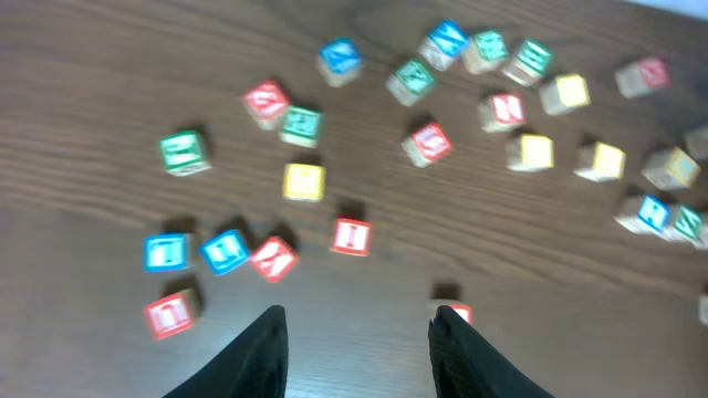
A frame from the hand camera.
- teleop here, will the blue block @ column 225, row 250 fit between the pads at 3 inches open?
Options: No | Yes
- Yes
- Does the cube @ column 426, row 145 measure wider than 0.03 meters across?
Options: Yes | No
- Yes
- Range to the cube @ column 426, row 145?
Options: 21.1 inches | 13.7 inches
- 13.7 inches
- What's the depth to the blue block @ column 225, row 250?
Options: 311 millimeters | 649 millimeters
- 311 millimeters
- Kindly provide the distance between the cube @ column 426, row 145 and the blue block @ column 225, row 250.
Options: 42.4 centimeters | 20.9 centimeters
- 20.9 centimeters
